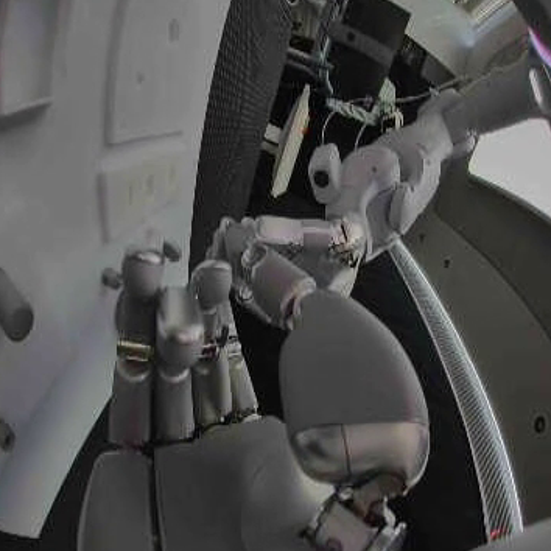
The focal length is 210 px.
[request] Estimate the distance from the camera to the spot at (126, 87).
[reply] About 103 millimeters.
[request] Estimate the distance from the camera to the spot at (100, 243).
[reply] About 135 millimeters.
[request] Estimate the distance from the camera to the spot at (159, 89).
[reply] About 137 millimeters.
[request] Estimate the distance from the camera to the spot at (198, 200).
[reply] About 321 millimeters.
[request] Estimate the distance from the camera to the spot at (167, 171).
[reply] About 195 millimeters.
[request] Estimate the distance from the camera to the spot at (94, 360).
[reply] About 152 millimeters.
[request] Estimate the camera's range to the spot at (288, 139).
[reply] 1188 millimeters, roughly.
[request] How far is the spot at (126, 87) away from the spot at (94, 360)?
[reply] I get 199 millimeters.
